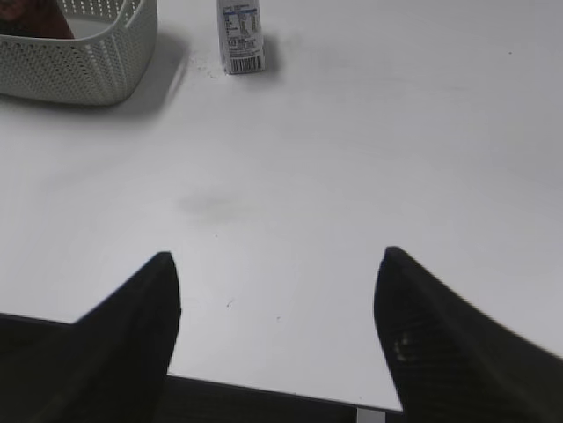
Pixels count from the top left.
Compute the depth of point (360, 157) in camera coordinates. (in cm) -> Approx. 39.4 centimeters.
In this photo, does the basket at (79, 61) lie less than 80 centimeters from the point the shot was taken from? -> Yes.
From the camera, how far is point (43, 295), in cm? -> Approx. 32.5 centimeters.
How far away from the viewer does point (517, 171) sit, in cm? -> Approx. 38.7 centimeters.
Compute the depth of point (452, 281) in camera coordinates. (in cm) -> Approx. 33.1 centimeters.
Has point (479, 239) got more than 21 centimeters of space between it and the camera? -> Yes.
